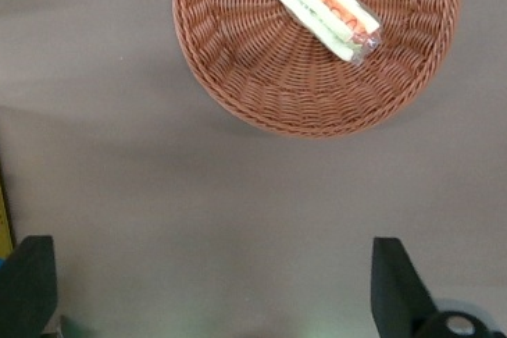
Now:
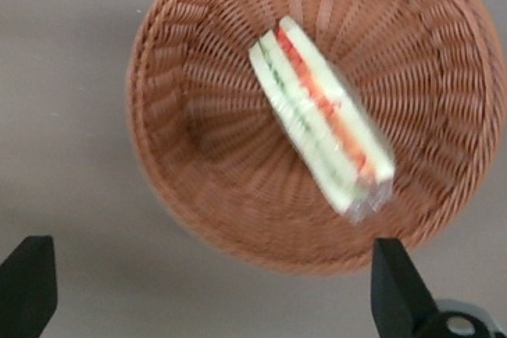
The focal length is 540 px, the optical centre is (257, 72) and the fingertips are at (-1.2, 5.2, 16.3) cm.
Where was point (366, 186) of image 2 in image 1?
[361, 39]
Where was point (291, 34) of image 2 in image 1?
out of view
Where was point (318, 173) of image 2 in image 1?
[325, 38]
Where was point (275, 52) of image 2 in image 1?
out of view
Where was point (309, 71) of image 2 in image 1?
out of view
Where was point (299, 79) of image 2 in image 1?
out of view
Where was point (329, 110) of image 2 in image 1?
out of view
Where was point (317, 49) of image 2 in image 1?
out of view
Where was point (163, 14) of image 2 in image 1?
out of view
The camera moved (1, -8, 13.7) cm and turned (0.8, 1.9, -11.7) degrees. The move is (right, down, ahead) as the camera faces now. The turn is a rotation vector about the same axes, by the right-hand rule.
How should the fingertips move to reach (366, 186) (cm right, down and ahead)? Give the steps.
Match in image 1: (361, 39)
Lens distortion: small
Corrected for the turn = (361, 39) rotated by (-0.8, -1.9, 11.7) degrees = (346, 66)
Disparity in y = 66 - 186 = -120 px
Pixels from centre = 66 - 72 = -6 px
Depth = (focal length * move down - pixels from centre * move ahead) / disparity = (540 * (-8) - (-6) * 13.7) / (-120) = (-4320 - (-82.2)) / (-120) = -4237.8 / (-120) = 35.3 cm
Right of the camera = (x - centre x) * depth / focal length = (366 - 257) * 35.3 / 540 = 7.1 cm
Down from the camera = (y - centre y) * depth / focal length = (186 - 72) * 35.3 / 540 = 7.5 cm
From the fingertips = (right, down, depth) - fingertips = (7.1, 7.5, 35.3) - (-1.2, 5.2, 16.3) = (8.3, 2.3, 19.0) cm
Between the fingers? no
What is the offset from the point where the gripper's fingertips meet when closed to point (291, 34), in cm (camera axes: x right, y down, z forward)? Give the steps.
Match in image 1: out of view, so can't triangulate
Depth ≈ 41.3 cm
Right of the camera = (x - centre x) * depth / focal length = (291 - 257) * 41.3 / 540 = 2.6 cm
Down from the camera = (y - centre y) * depth / focal length = (34 - 72) * 41.3 / 540 = -2.9 cm
From the fingertips = (right, down, depth) - fingertips = (2.6, -2.9, 41.3) - (-1.2, 5.2, 16.3) = (3.8, -8.1, 25.0) cm
Between the fingers? no
